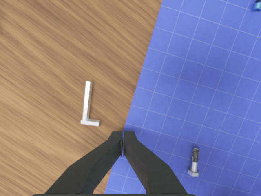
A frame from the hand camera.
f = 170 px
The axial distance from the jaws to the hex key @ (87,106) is 0.013 metres.
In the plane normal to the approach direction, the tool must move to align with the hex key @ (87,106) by 0.033 metres left and 0.024 metres up.
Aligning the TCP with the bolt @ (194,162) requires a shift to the right.
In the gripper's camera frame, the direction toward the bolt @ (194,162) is down.
